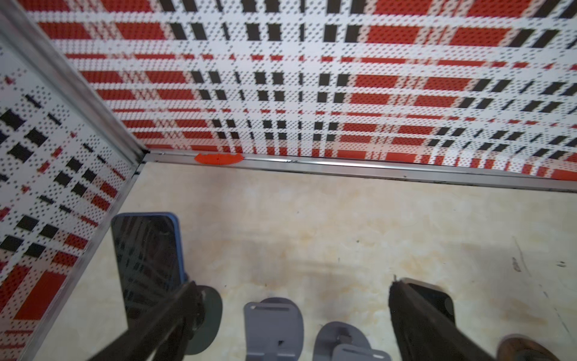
- the spot at pixel [489, 275] depth from viewpoint (centimeters): 33.6
- far object the spot at pixel [511, 38] vs the spot at pixel [401, 106]: spot at pixel [401, 106]
- the spot at pixel [338, 218] distance from lens (centimeters): 39.0
- measured depth of the spot at pixel [482, 330] (centimeters): 29.7
- camera-to-spot at pixel [522, 307] distance (centimeters): 31.1
